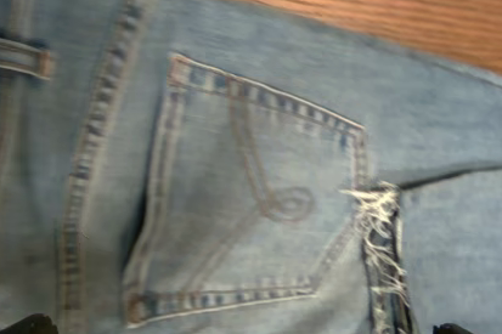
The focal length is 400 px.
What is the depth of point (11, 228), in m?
0.212
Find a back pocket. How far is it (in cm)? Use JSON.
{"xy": [259, 156], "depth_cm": 24.2}
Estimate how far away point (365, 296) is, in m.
0.264
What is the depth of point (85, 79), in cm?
21.2
